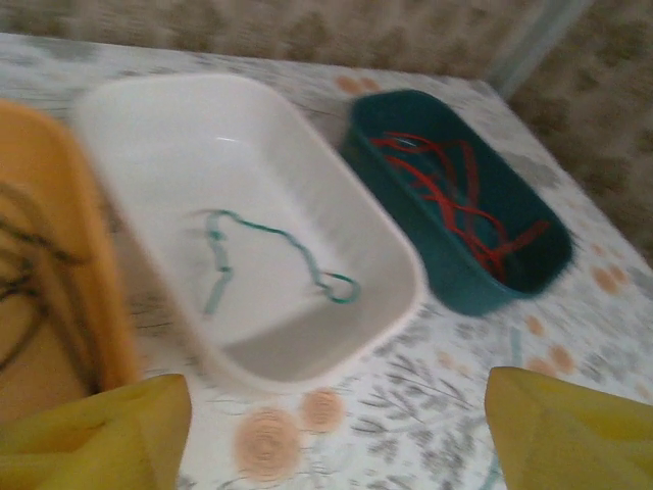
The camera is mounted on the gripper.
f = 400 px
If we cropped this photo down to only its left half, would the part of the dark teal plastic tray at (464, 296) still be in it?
no

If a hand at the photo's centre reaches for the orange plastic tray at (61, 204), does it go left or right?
left

